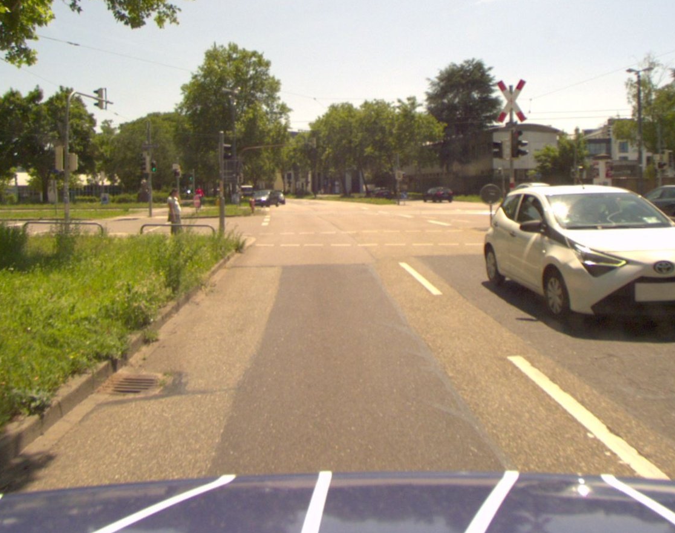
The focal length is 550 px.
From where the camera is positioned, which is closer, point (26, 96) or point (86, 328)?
point (86, 328)

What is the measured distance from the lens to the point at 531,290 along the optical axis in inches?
270

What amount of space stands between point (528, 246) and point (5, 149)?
6365cm

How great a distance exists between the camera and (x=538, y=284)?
261 inches

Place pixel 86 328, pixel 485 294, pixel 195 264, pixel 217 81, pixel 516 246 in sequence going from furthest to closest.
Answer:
1. pixel 217 81
2. pixel 195 264
3. pixel 485 294
4. pixel 516 246
5. pixel 86 328

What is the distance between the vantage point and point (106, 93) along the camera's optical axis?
22256mm

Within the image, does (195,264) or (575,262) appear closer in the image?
(575,262)

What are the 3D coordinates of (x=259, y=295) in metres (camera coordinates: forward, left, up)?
(8.72, 1.23, -0.43)

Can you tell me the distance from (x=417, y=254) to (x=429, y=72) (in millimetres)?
64246

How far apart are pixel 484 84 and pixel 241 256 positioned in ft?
207

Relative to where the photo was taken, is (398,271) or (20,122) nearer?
(398,271)

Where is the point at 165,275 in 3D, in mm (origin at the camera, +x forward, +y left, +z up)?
(7492, 2337, -106)

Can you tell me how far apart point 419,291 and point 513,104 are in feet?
31.2

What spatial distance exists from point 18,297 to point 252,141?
5162 centimetres

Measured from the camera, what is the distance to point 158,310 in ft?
21.2

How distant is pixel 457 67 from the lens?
69169 millimetres

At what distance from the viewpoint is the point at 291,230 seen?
20888 millimetres

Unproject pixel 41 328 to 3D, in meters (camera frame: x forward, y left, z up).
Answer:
(5.58, 2.98, -0.60)

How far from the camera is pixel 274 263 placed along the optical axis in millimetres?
12081

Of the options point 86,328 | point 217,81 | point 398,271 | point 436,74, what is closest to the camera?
point 86,328

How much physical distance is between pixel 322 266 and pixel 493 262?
372cm

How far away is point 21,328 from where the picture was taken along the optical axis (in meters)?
5.43

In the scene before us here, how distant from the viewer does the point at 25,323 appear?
552 cm
